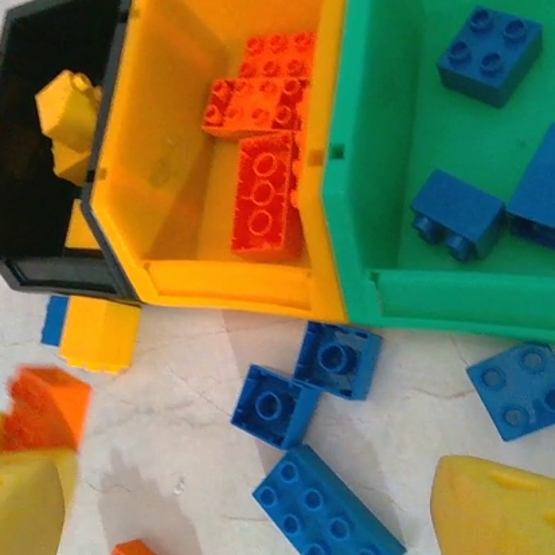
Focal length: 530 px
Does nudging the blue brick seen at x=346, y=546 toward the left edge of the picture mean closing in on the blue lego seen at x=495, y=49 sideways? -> no
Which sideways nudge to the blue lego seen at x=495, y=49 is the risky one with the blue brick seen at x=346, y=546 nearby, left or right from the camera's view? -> left
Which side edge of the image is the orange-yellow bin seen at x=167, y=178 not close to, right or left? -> right
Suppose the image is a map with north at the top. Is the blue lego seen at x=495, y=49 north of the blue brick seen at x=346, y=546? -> yes
